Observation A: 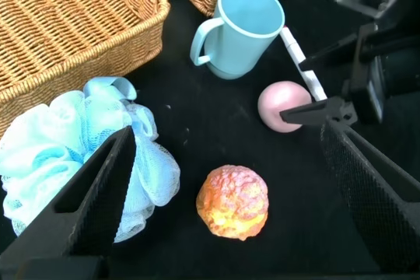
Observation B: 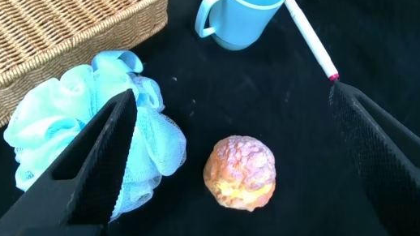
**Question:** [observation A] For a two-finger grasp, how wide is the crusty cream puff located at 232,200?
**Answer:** 7.3 cm

